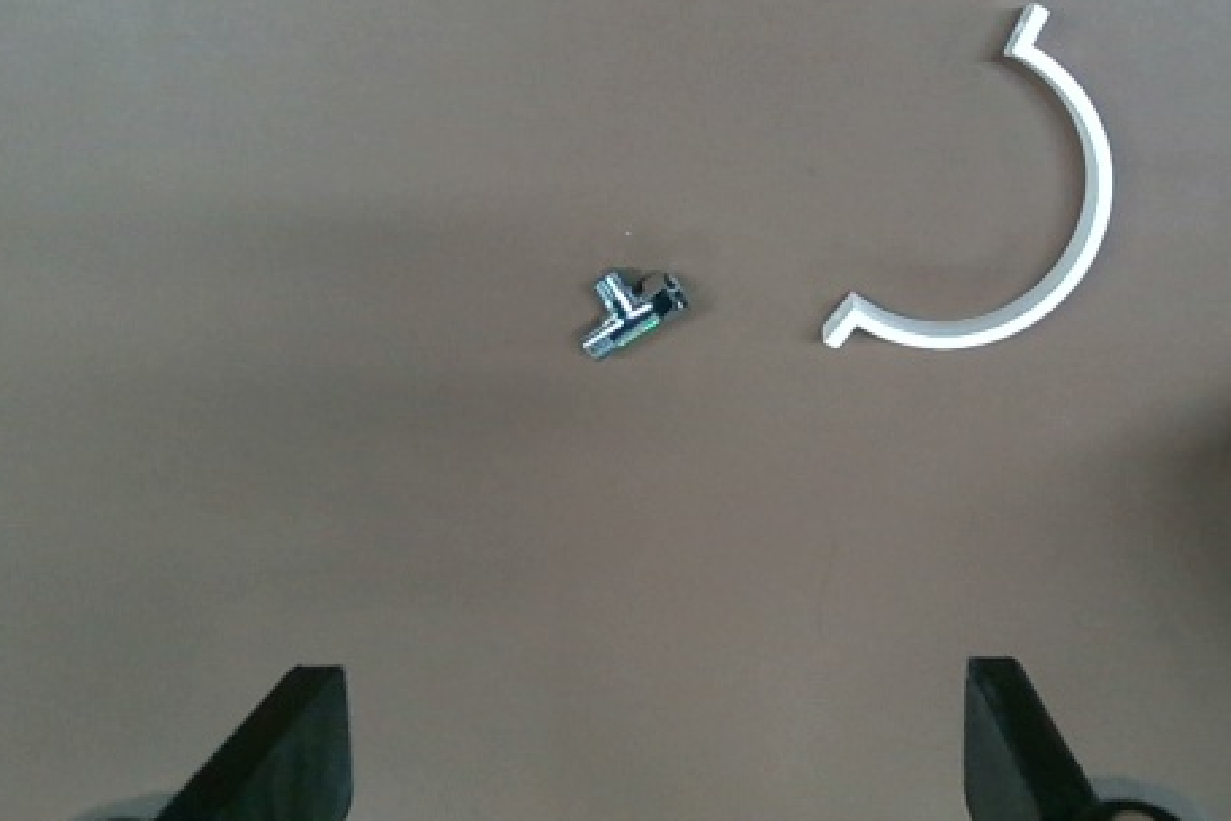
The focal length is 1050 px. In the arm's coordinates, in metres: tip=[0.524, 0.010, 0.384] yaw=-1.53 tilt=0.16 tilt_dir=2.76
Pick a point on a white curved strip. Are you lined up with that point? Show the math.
White curved strip: at (857, 317)
Where the gripper would land: (759, 233)
Error right in the picture ≈ 0.050 m
Error up in the picture ≈ -0.039 m
Picture right, in the arm's axes = (cos(yaw), sin(yaw)) = (cos(-1.53), sin(-1.53)) = (0.041, -0.999)
Picture up, in the arm's axes = (-sin(yaw), cos(yaw)) = (0.999, 0.041)
Move = error right × picture right + error up × picture up = 0.050 × (0.041, -0.999) + (-0.039) × (0.999, 0.041) = (-0.037, -0.052) m
Goal = tip + move = (0.524, 0.010) + (-0.037, -0.052) = (0.487, -0.042) m
Length of the move = √((-0.037)² + (-0.052)²) = 0.064 m
Lined up (within 0.02 m)? 0.064 ≥ 0.02, so no
